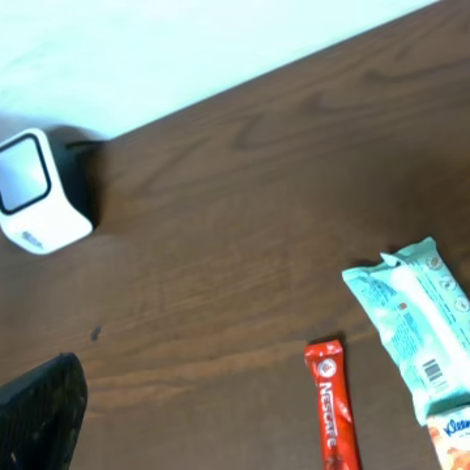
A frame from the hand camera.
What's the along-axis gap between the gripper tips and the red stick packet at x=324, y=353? 218 mm along the approach axis.
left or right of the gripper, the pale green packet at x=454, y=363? Going by the photo, right.
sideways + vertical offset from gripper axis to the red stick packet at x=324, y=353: Aligning the claw with the red stick packet at x=324, y=353 in the gripper's own frame takes 28 mm right and 174 mm down.
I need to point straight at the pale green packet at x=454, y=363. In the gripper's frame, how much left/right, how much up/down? The gripper should go 124 mm right and 151 mm down.
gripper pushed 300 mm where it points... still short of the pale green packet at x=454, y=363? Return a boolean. false
